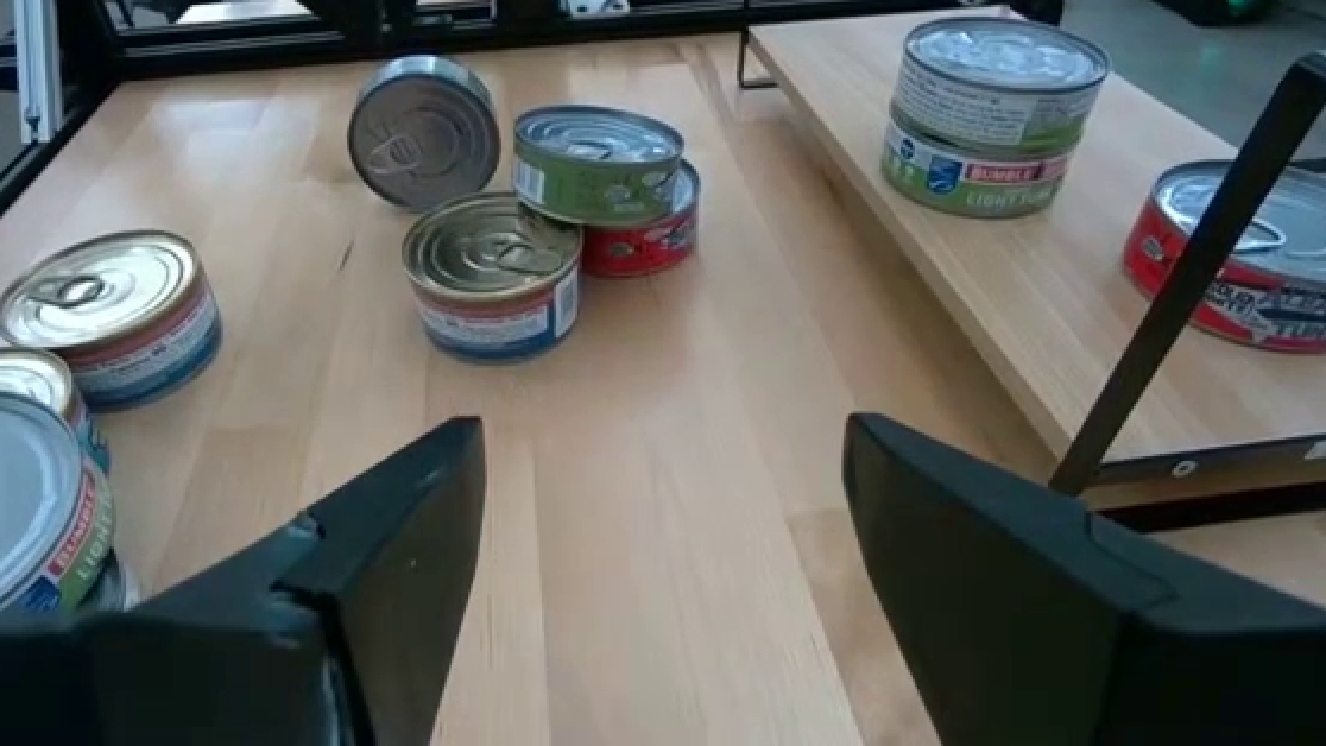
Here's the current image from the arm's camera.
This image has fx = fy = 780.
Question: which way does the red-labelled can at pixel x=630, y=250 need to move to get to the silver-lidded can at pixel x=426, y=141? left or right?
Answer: Left

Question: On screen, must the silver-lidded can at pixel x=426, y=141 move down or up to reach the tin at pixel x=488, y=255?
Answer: Down

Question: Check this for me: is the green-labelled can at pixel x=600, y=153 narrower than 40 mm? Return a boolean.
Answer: False

